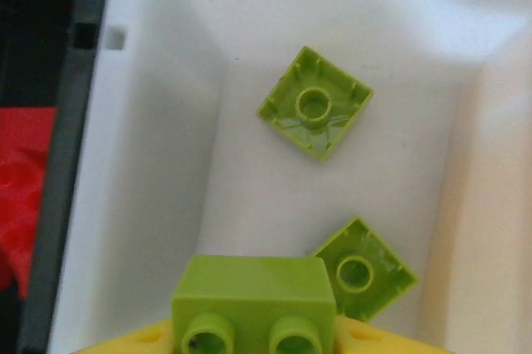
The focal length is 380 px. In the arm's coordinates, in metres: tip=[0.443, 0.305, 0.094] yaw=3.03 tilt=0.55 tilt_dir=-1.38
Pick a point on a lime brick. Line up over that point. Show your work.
Lime brick: at (254, 318)
Where the gripper would land: (255, 336)
Error right in the picture ≈ 0.003 m
Error up in the picture ≈ 0.009 m
Picture right, in the arm's axes = (cos(yaw), sin(yaw)) = (cos(3.03), sin(3.03)) = (-0.994, 0.111)
Picture up, in the arm's axes = (-sin(yaw), cos(yaw)) = (-0.111, -0.994)
Move = error right × picture right + error up × picture up = 0.003 × (-0.994, 0.111) + 0.009 × (-0.111, -0.994) = (-0.004, -0.009) m
Goal = tip + move = (0.443, 0.305) + (-0.004, -0.009) = (0.439, 0.296) m
Length of the move = √((-0.004)² + (-0.009)²) = 0.010 m
Lined up before moving (within 0.02 m)? 0.010 < 0.02, so yes
